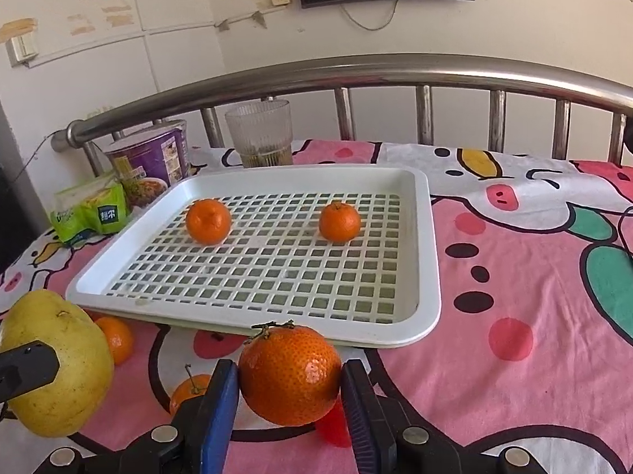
Query: How wide should I open the fingers to get around the tangerine at pixel [339, 219]?
Result: It measures about 3.6 cm.
Query: What's the depth to the white slotted tray?
Result: That's 25.0 cm.
Query: The big yellow pear — depth?
Result: Roughly 12.8 cm.
